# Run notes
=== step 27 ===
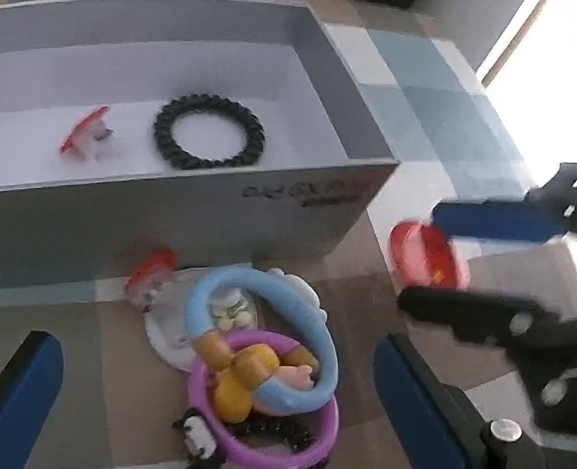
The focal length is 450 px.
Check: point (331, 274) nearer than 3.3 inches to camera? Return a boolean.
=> False
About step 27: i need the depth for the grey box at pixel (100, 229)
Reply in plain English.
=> It's about 5.1 inches away.
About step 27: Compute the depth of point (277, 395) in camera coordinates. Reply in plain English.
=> Its depth is about 5.0 inches.
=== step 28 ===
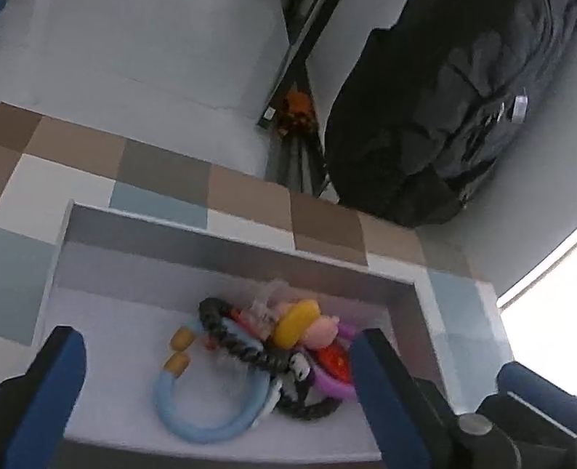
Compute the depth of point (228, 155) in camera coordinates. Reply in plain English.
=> 41.5 inches or so.
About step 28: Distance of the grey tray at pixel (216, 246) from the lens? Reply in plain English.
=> 7.6 inches or so.
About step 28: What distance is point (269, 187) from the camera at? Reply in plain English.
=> That's 13.2 inches.
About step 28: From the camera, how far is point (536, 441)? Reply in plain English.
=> Maybe 4.3 inches.
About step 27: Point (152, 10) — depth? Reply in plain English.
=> Approximately 6.5 inches.
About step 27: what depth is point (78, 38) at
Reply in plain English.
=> Around 6.4 inches.
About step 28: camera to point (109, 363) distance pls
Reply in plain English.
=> Looks like 7.4 inches.
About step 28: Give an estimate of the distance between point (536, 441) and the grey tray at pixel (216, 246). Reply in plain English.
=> That's roughly 5.8 inches.
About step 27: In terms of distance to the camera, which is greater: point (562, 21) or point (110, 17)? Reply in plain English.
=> I think point (562, 21).
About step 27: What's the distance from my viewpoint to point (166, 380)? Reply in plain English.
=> The depth is 5.9 inches.
